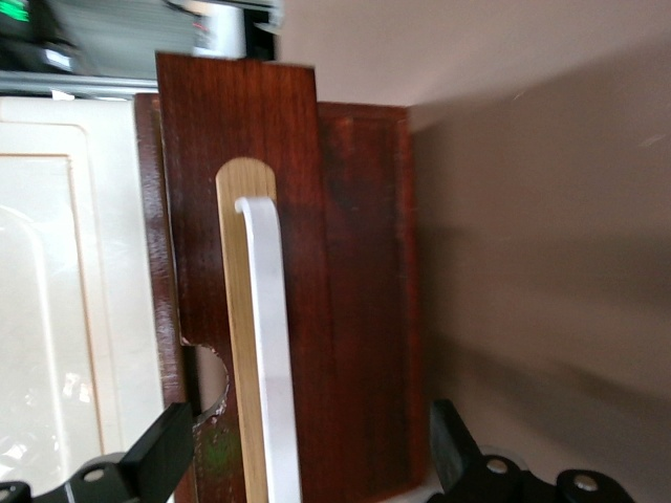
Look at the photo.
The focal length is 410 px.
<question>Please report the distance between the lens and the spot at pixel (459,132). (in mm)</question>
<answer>267 millimetres</answer>
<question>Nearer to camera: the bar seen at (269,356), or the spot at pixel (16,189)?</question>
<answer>The bar seen at (269,356)</answer>
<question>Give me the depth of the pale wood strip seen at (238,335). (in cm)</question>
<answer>20 centimetres</answer>
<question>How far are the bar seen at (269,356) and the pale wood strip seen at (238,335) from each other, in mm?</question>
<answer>27 millimetres</answer>
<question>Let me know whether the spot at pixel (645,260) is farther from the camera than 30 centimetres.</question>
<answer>No</answer>
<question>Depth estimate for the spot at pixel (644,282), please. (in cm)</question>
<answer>17 centimetres</answer>
